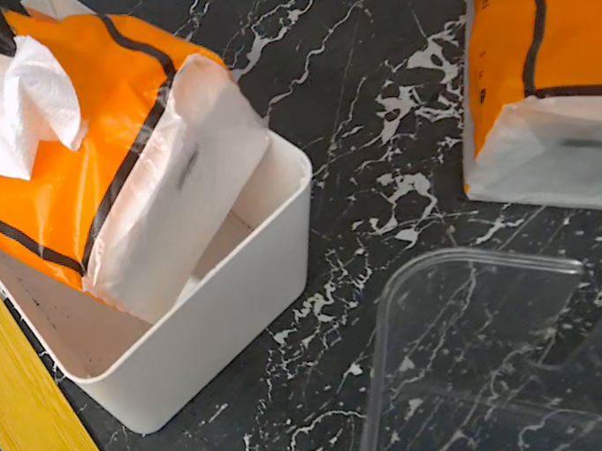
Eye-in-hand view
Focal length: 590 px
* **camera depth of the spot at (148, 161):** 9 in.
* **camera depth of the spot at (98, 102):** 9 in.
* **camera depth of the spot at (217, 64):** 10 in.
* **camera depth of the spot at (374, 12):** 17 in.
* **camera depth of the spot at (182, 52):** 10 in.
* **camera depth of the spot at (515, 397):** 12 in.
